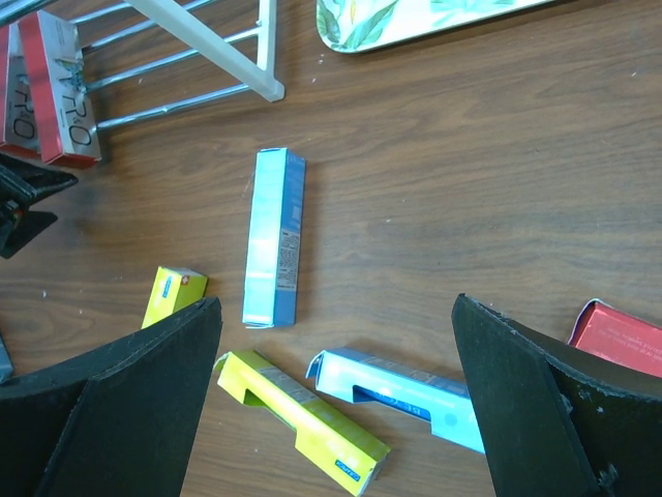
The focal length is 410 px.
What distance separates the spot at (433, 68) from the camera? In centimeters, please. 35.0
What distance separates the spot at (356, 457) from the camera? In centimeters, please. 30.5
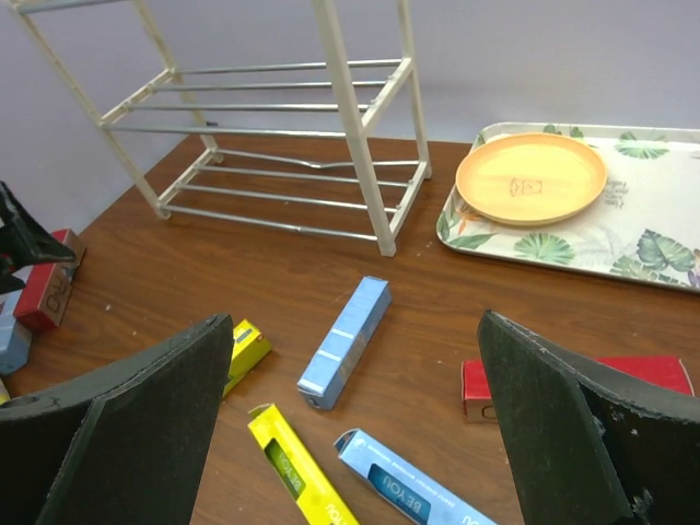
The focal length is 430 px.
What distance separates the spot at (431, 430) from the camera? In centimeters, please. 42.8
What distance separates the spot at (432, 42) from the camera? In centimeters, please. 68.2
